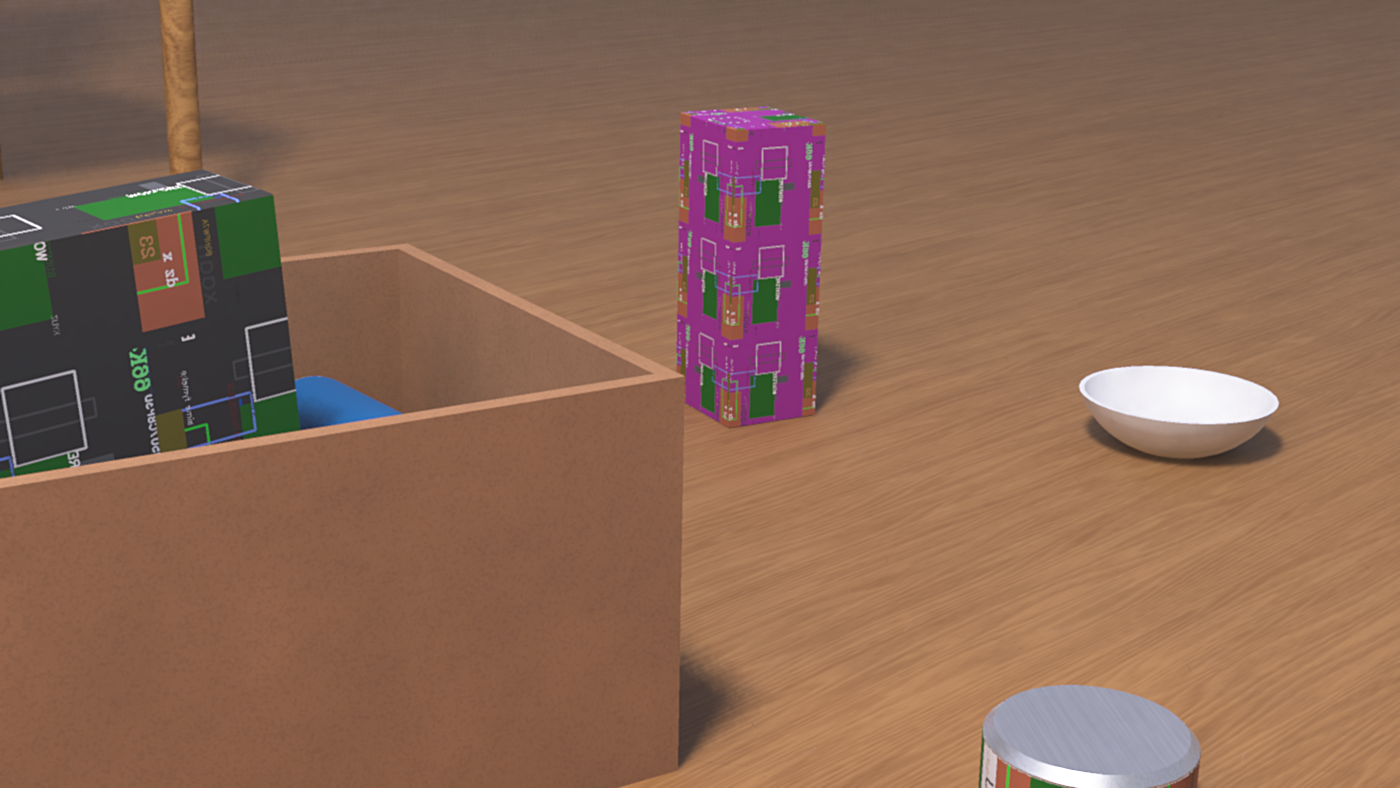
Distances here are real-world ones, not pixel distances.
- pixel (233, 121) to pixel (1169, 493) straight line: 1.51 m
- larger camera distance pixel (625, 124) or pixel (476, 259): pixel (625, 124)
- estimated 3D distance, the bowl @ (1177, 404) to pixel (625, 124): 1.22 m
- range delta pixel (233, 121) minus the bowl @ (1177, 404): 1.07 m
